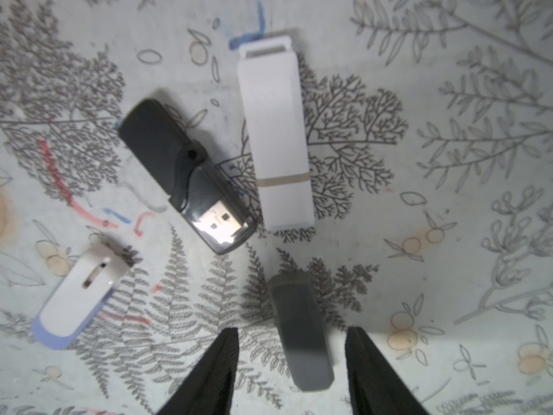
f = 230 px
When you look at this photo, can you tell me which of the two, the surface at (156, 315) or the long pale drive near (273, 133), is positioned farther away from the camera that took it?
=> the surface at (156, 315)
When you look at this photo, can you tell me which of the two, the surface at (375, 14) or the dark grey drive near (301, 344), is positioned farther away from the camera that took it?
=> the dark grey drive near (301, 344)
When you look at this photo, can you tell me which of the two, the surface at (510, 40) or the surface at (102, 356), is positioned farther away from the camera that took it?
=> the surface at (102, 356)
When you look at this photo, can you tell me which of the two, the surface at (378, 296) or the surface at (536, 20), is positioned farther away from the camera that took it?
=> the surface at (378, 296)
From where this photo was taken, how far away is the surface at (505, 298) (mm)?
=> around 88 mm
